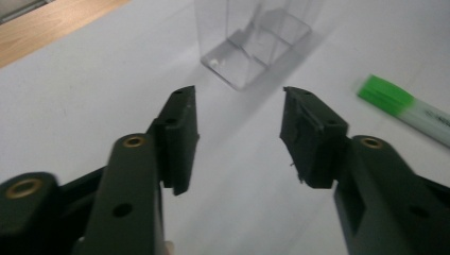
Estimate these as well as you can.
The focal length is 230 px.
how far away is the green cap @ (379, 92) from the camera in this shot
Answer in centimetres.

About 20.4 cm

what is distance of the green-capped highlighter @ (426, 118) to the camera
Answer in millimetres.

About 193 mm

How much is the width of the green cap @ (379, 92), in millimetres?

About 24 mm

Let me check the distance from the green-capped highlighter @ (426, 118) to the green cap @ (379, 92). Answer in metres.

About 0.041 m

